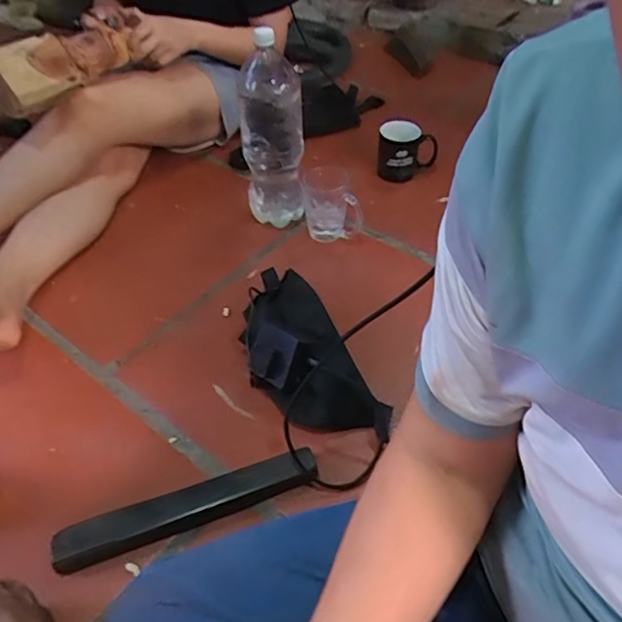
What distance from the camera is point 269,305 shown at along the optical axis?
2.500ft

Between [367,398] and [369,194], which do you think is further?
[369,194]

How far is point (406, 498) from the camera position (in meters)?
0.351

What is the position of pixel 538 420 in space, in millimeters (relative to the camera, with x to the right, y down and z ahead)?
(110, 53, 259)

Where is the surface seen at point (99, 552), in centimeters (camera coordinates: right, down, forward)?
(-22.6, 25.9, 57.4)

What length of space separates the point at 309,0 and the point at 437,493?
1691 millimetres

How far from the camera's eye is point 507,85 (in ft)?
0.763

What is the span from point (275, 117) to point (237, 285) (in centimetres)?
27.6

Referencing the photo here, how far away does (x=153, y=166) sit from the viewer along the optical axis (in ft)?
3.474

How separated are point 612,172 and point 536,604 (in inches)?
10.93

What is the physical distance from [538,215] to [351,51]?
1418mm

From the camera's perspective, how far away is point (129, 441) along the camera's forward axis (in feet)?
2.269

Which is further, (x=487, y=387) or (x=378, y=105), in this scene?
(x=378, y=105)

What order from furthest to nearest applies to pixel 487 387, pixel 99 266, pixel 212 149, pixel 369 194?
pixel 212 149, pixel 369 194, pixel 99 266, pixel 487 387

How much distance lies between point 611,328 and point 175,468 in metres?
0.583

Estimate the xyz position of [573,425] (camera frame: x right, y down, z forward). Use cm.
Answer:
(11.8, 5.2, 24.1)

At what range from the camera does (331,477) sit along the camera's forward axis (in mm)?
658

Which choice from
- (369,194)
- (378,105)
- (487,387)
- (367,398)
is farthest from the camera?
(378,105)

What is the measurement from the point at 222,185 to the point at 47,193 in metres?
0.319

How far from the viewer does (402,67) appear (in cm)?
142.9

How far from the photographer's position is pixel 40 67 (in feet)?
2.548

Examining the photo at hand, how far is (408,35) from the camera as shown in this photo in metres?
1.500
